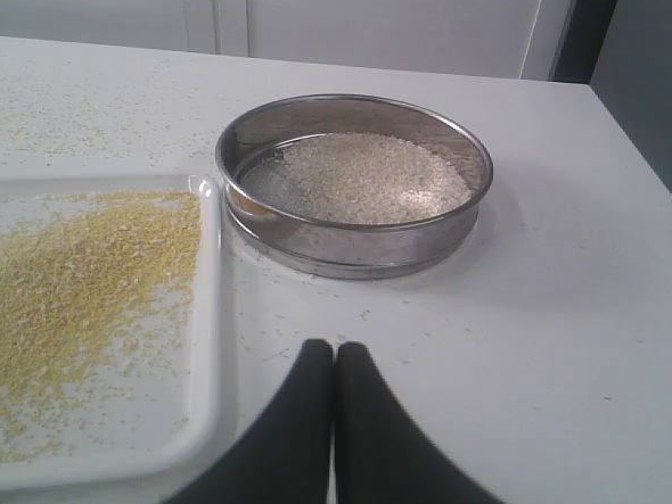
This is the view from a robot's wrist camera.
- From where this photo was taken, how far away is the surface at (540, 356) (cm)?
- 33.9 cm
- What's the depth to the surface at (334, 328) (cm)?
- 34.8 cm
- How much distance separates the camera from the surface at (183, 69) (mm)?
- 658 mm
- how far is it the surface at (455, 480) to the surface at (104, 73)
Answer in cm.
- 67.4 cm
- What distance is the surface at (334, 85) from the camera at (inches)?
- 25.2 in
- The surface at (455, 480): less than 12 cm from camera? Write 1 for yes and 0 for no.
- 1
